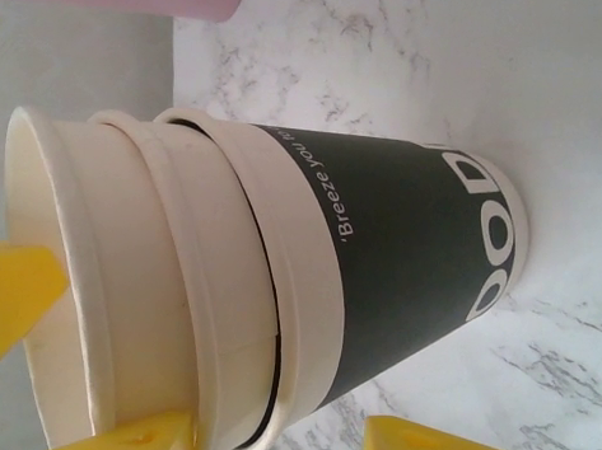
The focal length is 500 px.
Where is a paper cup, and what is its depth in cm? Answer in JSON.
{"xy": [163, 326], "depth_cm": 8.2}
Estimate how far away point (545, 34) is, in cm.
15.3
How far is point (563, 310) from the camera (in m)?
0.158
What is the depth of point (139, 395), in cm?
8.1
